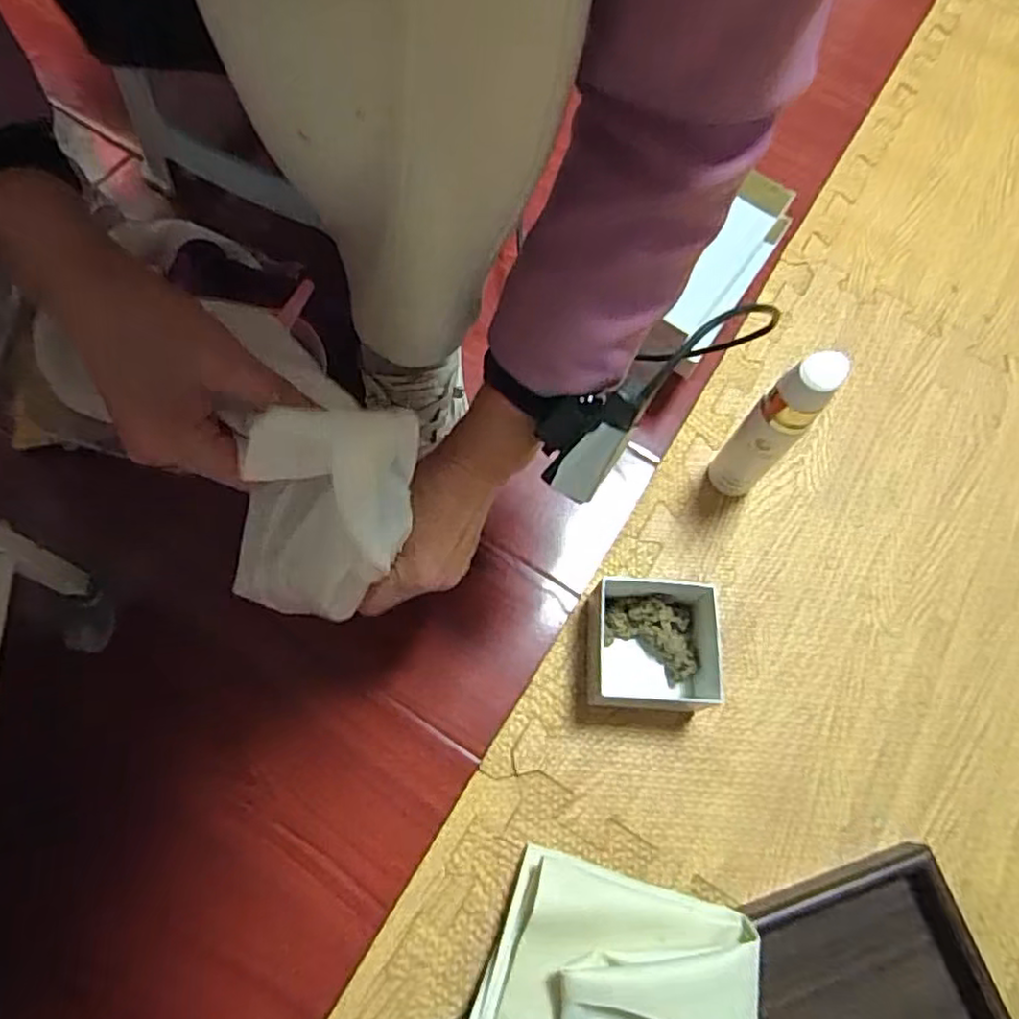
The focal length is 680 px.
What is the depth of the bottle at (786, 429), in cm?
52.2
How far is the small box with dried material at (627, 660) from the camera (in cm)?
52.1
